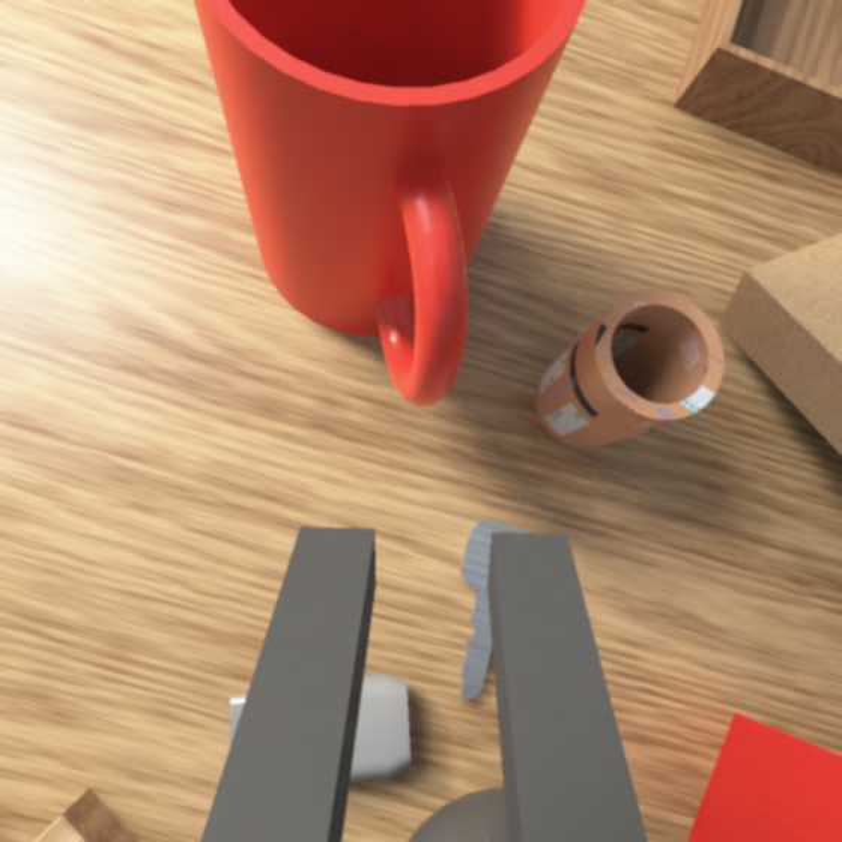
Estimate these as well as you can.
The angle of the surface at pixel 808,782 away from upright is 0 deg.
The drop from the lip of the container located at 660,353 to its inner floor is 5.1 centimeters.
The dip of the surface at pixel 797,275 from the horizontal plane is 24 deg.
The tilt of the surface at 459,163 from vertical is 0 deg.
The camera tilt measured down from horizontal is 77 deg.
